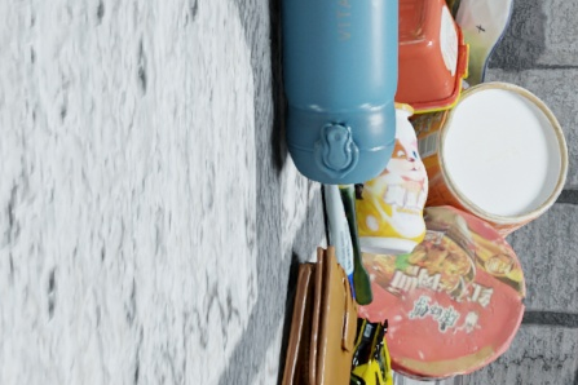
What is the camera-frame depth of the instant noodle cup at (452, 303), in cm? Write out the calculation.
Edges: (443, 206), (443, 378)
Real size parallel to the image plane ≈ 14.2 cm
Size in pixels = 378 − 206 = 172 px
Focal length ≈ 1190 px
Distance from the camera = focal length × real size / size in pixels = 1190 × 14.2 / 172 = 98.2 cm
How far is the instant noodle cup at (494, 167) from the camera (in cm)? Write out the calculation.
Edges: (504, 82), (504, 234)
Real size parallel to the image plane ≈ 13.2 cm
Size in pixels = 234 − 82 = 152 px
Distance from the camera = focal length × real size / size in pixels = 1190 × 13.2 / 152 = 103.3 cm
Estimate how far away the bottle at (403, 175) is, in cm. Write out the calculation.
Edges: (399, 104), (388, 255)
Real size parallel to the image plane ≈ 11.0 cm
Size in pixels = √((399 − 388)² + (255 − 104)²) = 151 px
Distance from the camera = focal length × real size / size in pixels = 1190 × 11.0 / 151 = 86.7 cm
